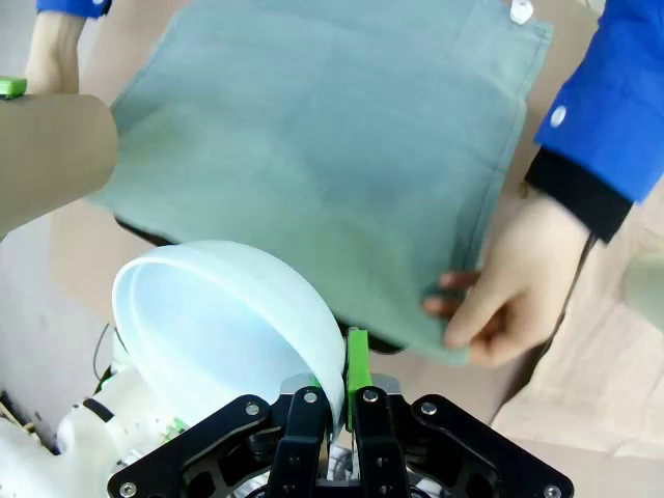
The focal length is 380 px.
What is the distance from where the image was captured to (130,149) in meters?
0.39

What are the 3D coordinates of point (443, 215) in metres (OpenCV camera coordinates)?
(0.100, -0.039, 0.343)

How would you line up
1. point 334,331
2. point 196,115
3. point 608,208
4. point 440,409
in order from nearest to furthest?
point 440,409
point 334,331
point 608,208
point 196,115

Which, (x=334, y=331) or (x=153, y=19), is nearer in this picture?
(x=334, y=331)

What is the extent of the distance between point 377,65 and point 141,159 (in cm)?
28.0

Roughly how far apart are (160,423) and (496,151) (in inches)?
25.05

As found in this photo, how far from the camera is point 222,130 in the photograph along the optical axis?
377 millimetres

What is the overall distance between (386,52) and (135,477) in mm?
386

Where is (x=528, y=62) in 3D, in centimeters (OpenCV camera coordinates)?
(19.6, -19.9, 31.7)

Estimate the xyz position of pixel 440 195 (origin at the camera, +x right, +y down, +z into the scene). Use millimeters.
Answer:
(97, -57, 342)

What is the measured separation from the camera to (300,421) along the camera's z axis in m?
0.10

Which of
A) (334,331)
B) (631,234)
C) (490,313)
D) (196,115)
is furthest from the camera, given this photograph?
(196,115)

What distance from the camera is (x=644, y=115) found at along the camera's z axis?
0.484 ft

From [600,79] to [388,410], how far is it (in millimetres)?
214

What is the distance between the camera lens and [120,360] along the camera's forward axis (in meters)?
0.64

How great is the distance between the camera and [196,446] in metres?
0.09

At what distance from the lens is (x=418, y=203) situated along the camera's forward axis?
34.6 centimetres

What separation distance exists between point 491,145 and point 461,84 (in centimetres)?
6.8

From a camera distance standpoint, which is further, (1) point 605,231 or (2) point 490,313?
(2) point 490,313

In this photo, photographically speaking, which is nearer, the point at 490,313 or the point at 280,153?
the point at 490,313

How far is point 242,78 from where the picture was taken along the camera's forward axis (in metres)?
0.37

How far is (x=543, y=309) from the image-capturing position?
219mm

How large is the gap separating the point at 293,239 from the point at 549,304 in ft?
0.77
